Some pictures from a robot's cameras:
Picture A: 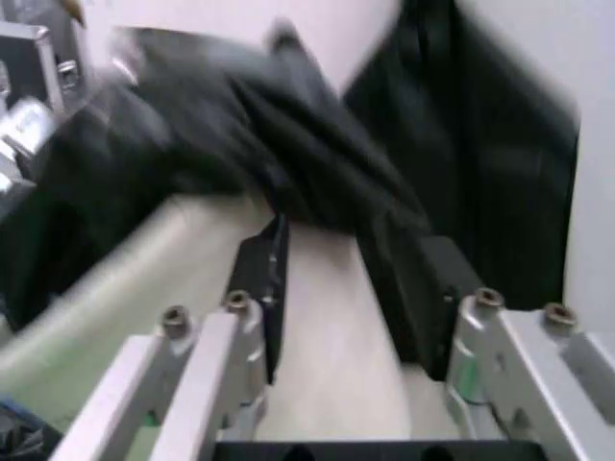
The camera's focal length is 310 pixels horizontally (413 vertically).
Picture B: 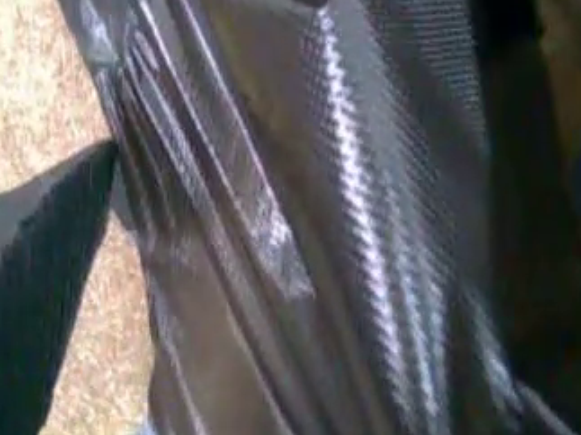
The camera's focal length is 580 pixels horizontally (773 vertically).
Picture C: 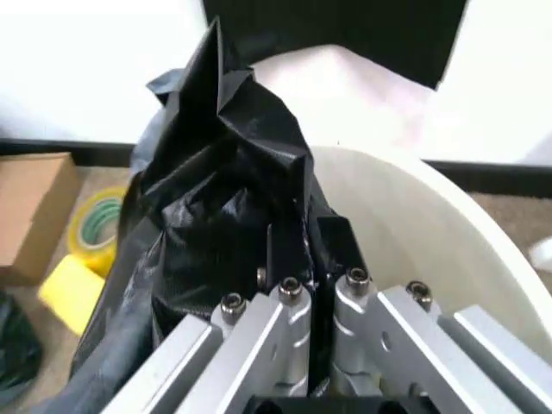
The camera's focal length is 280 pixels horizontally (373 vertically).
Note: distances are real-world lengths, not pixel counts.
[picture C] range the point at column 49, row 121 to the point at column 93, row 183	4.8 inches
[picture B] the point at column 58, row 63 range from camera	13.4 inches
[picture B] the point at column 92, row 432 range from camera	12.4 inches
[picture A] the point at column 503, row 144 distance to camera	11.9 inches
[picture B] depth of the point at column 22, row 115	12.9 inches
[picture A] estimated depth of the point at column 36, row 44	33.4 inches
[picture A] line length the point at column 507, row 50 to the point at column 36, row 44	43.6 inches
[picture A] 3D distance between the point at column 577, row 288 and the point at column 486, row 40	8.7 inches
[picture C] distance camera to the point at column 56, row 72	19.3 inches
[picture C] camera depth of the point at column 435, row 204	8.2 inches
